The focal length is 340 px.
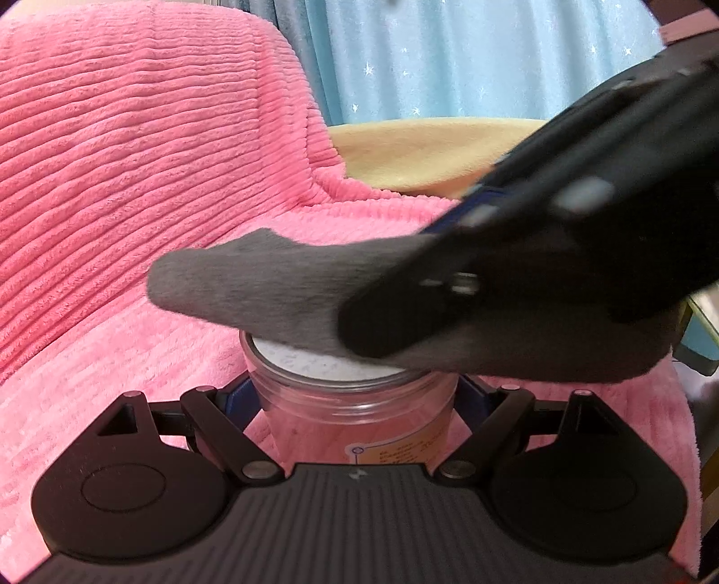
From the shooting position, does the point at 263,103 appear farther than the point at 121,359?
Yes

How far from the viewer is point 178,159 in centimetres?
33.7

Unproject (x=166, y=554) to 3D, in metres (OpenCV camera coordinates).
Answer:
(-0.032, 0.039, 0.036)

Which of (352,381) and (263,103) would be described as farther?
(263,103)

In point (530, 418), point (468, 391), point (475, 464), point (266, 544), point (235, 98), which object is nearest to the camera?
point (266, 544)

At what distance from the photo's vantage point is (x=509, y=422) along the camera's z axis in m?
0.081

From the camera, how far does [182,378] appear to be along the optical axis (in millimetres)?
199

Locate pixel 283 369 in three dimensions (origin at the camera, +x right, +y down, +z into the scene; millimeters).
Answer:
(-24, 19, 99)

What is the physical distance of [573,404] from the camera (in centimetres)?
8.3

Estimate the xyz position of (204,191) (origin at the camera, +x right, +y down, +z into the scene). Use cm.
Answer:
(-20.9, -15.3, 38.9)

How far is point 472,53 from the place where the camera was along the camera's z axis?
46.1cm

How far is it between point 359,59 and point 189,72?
352 mm

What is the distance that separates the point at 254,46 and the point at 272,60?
0.044 meters

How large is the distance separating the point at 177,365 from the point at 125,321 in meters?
0.119

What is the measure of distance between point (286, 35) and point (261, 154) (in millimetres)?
297

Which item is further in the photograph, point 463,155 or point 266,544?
point 463,155

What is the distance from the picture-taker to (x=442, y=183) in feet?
1.639

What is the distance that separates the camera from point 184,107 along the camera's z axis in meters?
0.323

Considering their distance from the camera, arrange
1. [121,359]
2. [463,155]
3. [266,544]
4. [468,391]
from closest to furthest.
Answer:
[266,544], [468,391], [121,359], [463,155]

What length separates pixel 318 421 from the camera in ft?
0.326

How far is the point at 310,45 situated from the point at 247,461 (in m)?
0.726

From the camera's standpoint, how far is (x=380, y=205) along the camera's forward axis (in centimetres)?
49.0

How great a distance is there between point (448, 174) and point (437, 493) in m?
0.513
